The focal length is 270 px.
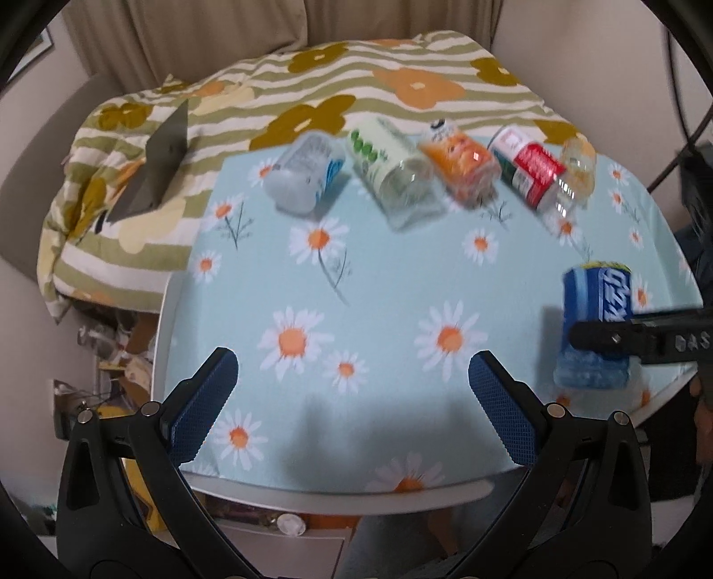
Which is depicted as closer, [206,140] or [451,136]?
[451,136]

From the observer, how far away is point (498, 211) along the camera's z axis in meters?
0.270

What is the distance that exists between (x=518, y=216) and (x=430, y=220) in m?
0.107

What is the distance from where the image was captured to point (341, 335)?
226 mm

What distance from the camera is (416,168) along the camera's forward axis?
0.762ft

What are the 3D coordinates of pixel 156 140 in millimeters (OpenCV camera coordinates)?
(-478, -320, 478)

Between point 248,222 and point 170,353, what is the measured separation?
164 millimetres

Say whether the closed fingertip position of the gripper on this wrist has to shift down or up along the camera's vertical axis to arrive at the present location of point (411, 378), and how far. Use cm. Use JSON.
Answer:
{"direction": "down", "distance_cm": 5.0}

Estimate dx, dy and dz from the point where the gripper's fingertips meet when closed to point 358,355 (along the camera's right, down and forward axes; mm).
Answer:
(3, 33, 86)

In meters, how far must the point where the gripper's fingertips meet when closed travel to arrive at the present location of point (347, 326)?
0.099

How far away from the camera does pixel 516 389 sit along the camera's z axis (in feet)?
0.254

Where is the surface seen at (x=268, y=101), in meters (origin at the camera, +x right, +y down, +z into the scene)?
(-0.286, -0.569, 0.756)

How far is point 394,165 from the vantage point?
22.8cm

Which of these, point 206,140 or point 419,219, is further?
point 206,140

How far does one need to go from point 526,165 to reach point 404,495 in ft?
1.096

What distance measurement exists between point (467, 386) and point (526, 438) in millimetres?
148

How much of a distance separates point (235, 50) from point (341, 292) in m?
1.458

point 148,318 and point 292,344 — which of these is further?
point 148,318

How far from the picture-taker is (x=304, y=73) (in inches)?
32.69

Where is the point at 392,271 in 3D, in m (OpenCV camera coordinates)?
(0.035, -0.001, 0.248)

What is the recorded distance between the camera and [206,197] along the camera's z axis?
57.5 cm

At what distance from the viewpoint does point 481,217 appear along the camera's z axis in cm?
26.7

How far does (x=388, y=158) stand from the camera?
9.16 inches

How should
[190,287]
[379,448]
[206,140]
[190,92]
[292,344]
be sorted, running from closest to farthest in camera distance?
[379,448] → [292,344] → [190,287] → [206,140] → [190,92]

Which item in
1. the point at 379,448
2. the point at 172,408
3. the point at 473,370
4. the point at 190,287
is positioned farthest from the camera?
the point at 190,287

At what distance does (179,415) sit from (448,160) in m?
0.286

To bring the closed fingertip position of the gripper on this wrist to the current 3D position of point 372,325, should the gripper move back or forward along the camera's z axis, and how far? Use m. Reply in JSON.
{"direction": "forward", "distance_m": 0.097}
